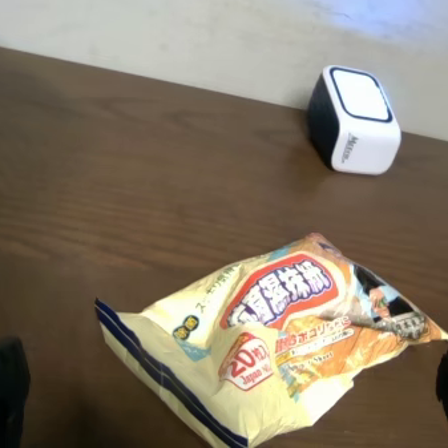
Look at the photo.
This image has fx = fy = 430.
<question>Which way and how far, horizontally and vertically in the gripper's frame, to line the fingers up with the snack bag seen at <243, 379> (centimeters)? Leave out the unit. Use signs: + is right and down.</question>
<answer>[0.8, 10.6]</answer>
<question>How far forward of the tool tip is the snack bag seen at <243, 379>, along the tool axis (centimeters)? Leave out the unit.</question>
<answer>9.2</answer>
